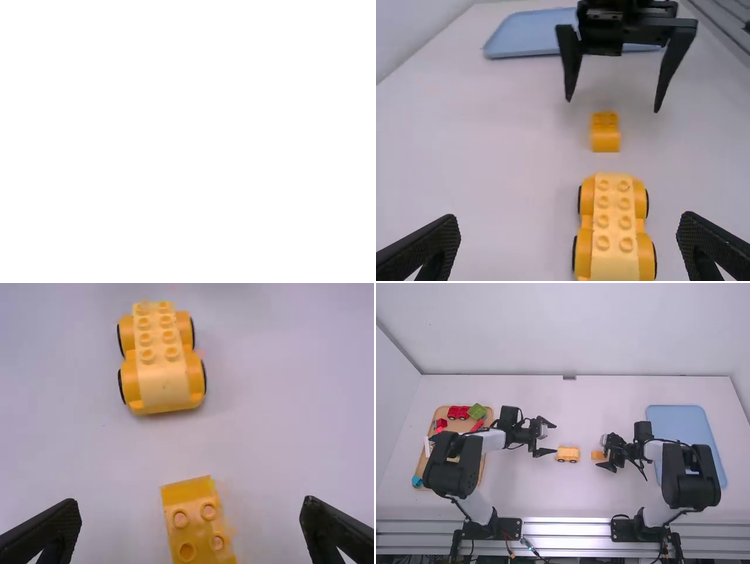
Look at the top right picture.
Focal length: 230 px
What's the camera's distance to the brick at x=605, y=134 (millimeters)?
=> Depth: 256 millimeters.
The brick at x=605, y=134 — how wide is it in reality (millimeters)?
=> It's about 34 millimeters across.
